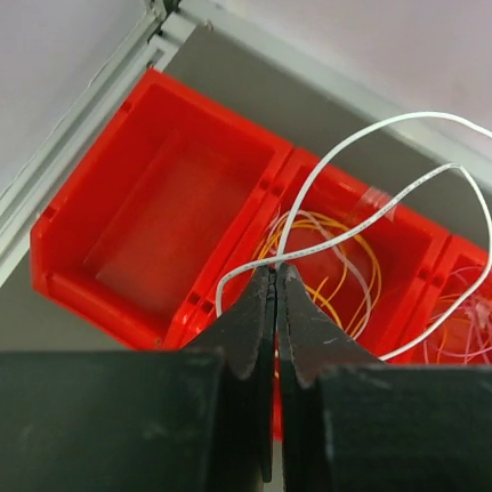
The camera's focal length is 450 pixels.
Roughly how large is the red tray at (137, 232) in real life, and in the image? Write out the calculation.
Actual size ≈ 17.9 cm
Opposite edges: (87, 317), (215, 103)
Size in pixels = √((215 − 87)² + (317 − 103)²) = 249 px
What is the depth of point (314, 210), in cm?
37.0
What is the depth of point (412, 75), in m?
0.370
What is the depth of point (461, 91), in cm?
35.3
